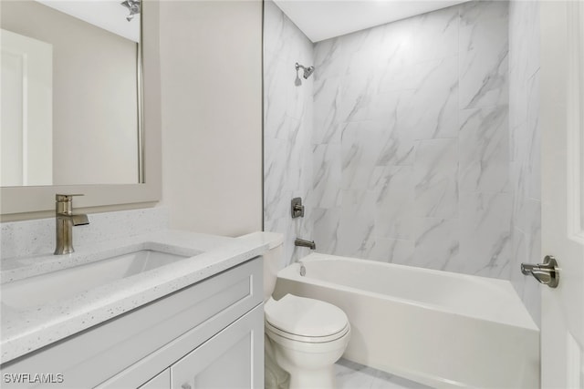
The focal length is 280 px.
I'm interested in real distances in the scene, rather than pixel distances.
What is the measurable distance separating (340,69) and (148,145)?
1.97 meters

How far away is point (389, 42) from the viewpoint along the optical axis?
7.70 ft

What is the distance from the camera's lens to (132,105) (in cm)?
115

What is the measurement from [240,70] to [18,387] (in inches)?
68.8

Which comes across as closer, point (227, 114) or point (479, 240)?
point (227, 114)

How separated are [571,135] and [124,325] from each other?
1002 millimetres

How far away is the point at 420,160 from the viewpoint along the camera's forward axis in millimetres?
2254

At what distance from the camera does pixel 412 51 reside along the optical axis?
2260 millimetres

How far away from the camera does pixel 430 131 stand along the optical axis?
2.21 meters

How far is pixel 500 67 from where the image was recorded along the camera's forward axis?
1.97 m

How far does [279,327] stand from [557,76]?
1.37 metres

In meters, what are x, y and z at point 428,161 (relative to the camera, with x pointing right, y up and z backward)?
(1.10, 0.26, -2.22)

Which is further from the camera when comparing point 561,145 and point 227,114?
point 227,114

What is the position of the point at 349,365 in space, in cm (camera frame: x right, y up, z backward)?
(38, -112, -181)

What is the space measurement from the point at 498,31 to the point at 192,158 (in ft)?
7.47

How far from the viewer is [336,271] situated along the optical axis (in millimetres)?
2449

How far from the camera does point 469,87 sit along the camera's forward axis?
6.79 feet

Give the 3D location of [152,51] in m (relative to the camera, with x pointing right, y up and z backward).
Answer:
(-0.60, 0.62, -1.20)

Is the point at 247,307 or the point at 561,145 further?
the point at 247,307

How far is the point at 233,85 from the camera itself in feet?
5.64

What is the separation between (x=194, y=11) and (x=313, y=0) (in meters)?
1.05

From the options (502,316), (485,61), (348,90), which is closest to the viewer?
(502,316)

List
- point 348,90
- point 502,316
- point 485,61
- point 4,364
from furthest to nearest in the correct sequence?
point 348,90 > point 485,61 > point 502,316 > point 4,364
